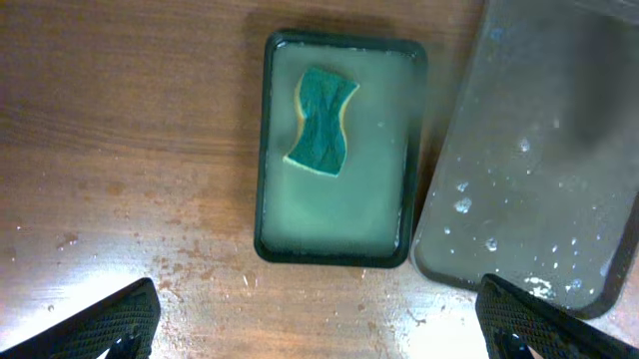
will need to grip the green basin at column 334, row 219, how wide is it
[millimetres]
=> 200 mm
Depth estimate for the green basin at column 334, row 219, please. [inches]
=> 16.6 in
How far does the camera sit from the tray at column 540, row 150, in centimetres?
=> 42.9 cm
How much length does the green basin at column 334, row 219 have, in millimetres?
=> 286 mm
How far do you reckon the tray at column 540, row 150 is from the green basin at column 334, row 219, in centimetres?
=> 29.0 cm
